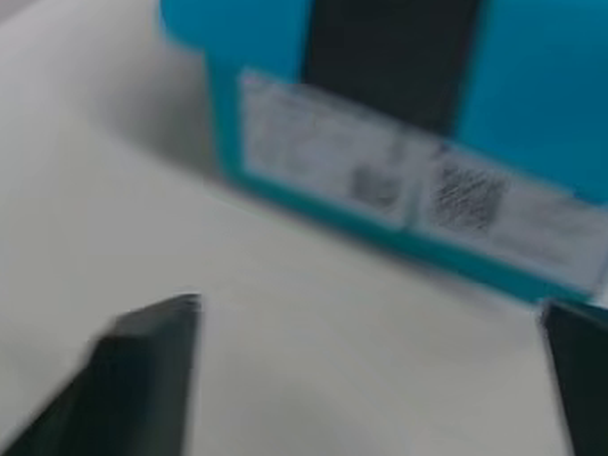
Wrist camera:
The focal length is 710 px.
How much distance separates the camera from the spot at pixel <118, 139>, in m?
Its depth is about 0.253 meters.
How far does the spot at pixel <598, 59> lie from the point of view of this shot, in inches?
Its depth is about 6.0 inches.
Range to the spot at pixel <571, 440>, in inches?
That's 3.7 inches.
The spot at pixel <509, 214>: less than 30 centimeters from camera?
yes
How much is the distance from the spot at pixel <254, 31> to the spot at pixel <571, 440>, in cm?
approx 13.3 centimeters
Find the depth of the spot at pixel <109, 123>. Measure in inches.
Roughly 10.2 inches.
